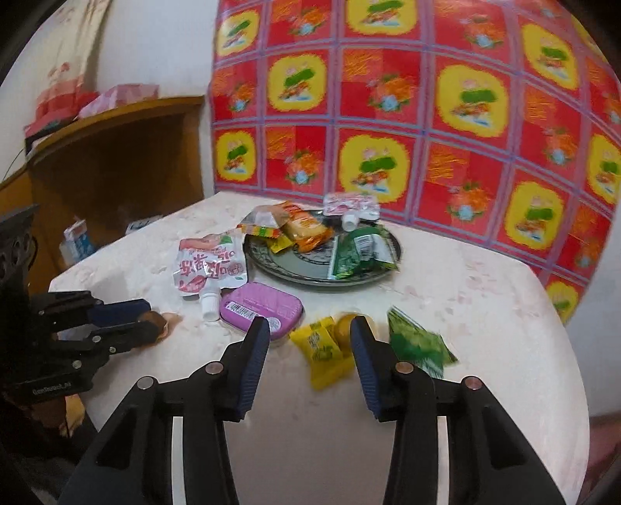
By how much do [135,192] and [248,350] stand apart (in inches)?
32.99

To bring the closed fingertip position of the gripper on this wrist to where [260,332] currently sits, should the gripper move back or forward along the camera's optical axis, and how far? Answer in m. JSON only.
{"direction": "back", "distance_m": 0.022}

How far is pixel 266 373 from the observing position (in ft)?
0.463

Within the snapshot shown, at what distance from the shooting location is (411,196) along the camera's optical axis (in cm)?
35.3

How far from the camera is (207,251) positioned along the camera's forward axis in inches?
8.01

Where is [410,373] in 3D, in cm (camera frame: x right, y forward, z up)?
(3.5, 7.2, -4.0)

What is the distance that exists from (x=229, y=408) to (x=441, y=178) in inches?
15.03

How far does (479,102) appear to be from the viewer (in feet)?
0.738

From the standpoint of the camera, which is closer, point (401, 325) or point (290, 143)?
point (401, 325)

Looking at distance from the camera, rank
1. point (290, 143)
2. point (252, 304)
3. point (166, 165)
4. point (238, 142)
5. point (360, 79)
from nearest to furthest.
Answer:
point (252, 304)
point (360, 79)
point (290, 143)
point (238, 142)
point (166, 165)

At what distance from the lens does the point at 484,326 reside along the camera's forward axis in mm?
173

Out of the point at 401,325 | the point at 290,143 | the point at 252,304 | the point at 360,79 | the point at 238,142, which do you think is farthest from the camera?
the point at 238,142

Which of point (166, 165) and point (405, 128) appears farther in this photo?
point (166, 165)

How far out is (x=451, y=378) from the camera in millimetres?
133

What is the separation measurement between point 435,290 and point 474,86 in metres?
0.306

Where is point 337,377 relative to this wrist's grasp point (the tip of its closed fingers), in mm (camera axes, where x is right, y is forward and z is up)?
(15, 5, -35)

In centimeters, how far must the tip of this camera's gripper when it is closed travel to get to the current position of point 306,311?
6.5

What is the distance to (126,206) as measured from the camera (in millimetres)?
629

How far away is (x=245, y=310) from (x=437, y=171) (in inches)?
13.10

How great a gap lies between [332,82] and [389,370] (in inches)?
15.98

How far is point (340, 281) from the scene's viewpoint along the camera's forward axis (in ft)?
0.652

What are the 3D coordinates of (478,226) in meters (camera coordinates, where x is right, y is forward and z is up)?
(0.273, 0.317, 0.056)

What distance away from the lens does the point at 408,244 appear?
304 millimetres

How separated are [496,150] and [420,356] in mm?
333

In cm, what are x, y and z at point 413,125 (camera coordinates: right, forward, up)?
(15.6, 29.5, 20.5)

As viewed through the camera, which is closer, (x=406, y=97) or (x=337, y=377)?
(x=337, y=377)

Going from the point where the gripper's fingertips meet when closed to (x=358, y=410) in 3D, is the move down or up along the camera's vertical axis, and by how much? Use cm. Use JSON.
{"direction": "down", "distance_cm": 5.3}
